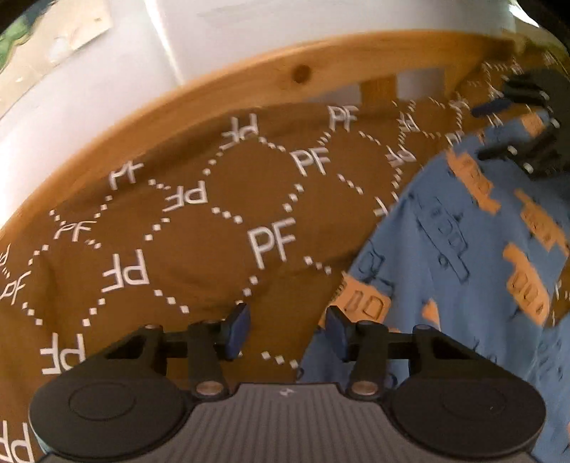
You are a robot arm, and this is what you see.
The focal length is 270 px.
Could you tell me how far apart pixel (x=198, y=58) and pixel (x=189, y=132) really are? 10.2 centimeters
Could you tell me how far apart pixel (x=164, y=147) and pixel (x=400, y=136) really are? 22.9 centimeters
Could you tell me how far apart pixel (x=118, y=202) and the brown pf-print bedspread @ (x=200, y=228) really are? 7.2 centimeters
